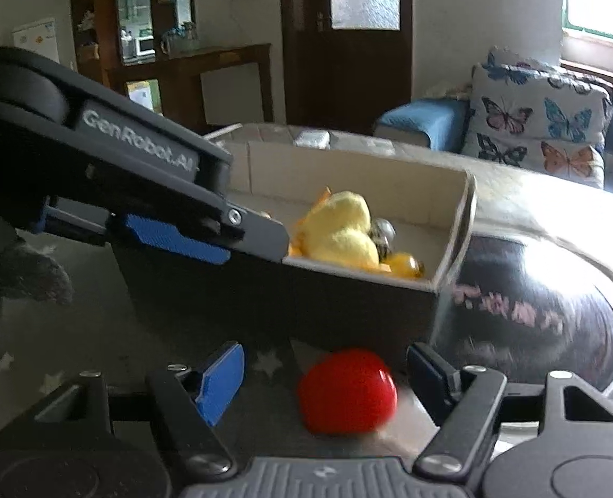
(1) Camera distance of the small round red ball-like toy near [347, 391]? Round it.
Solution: approx. 0.2 meters
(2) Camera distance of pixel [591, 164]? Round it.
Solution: approx. 1.2 meters
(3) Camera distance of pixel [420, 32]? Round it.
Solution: approx. 1.8 meters
